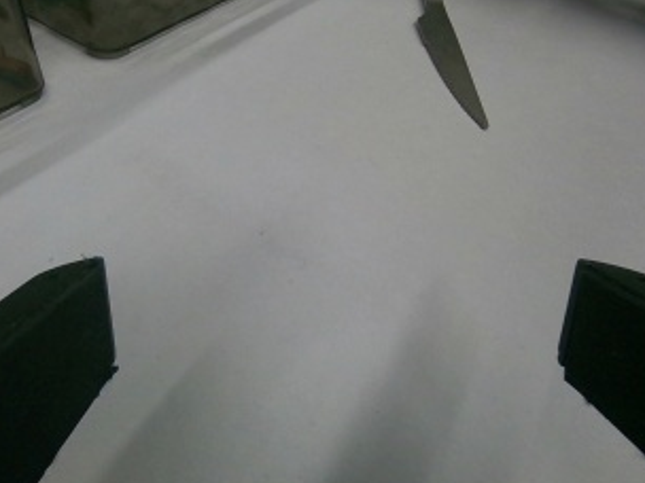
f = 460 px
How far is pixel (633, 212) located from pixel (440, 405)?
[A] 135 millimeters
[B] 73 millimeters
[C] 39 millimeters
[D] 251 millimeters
[A]
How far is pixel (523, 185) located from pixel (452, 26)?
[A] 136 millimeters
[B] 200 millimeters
[A]
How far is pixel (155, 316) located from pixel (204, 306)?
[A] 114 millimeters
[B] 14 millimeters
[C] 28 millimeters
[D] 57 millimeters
[B]
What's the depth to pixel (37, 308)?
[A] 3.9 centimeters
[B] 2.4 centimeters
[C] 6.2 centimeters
[C]
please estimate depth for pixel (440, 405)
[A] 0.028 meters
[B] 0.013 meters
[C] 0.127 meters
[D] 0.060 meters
[C]
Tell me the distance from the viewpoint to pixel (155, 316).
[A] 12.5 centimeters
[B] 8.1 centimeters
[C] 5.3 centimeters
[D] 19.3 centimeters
[A]
